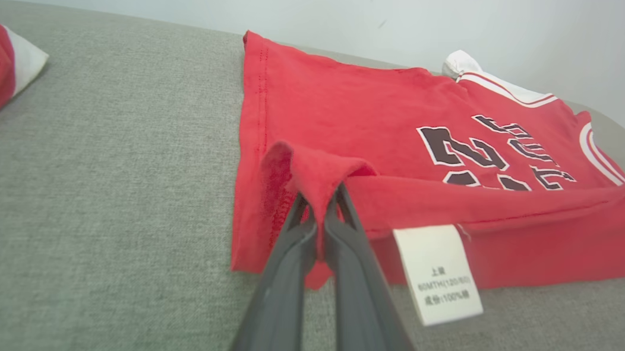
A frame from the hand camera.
Could you tell me how far apart the spot at (410, 34) and the spot at (621, 244) really are? Tell me briefly.
Looks like 44.5 cm.
So how far away from us is the spot at (410, 34) in this picture? Tell me briefly.
Depth: 51.1 cm.
Distance from camera to the spot at (224, 52): does it exceed 10 cm?
yes
How far would I have to move to get from the spot at (430, 131) to the spot at (224, 52) in a straight line? Tell me briefly.
Close to 20.0 cm.
